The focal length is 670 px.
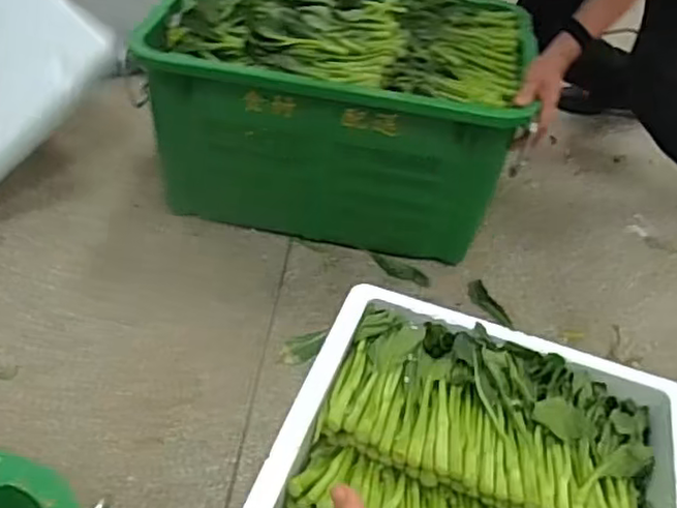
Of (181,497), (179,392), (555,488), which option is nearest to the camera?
(555,488)

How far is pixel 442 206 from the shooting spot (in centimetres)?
121.0

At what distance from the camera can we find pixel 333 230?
4.248ft

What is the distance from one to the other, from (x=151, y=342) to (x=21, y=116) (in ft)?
1.674

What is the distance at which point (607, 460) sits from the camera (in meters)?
0.763

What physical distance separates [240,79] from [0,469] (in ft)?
2.279

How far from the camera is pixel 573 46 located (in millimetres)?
1048

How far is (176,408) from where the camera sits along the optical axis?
99.8 centimetres

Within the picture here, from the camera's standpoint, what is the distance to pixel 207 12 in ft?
4.150

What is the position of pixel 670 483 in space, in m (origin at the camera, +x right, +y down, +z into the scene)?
(0.352, 0.243, 0.730)

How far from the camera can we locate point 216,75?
105.6cm

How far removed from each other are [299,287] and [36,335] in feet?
1.442

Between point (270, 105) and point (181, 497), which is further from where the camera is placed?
point (270, 105)

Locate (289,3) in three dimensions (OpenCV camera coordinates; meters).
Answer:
(-0.092, -0.472, 1.242)

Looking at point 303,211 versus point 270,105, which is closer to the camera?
point 270,105

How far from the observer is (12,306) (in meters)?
1.110

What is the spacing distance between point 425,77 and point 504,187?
1.589 ft

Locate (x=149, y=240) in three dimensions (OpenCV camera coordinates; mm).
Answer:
(-364, -27, 1280)

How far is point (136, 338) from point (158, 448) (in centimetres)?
21.0

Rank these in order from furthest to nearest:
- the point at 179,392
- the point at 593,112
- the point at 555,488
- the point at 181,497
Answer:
1. the point at 593,112
2. the point at 179,392
3. the point at 181,497
4. the point at 555,488

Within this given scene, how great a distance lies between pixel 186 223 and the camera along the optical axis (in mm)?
1324

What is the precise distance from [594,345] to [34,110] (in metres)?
1.096

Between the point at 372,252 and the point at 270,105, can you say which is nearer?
the point at 270,105
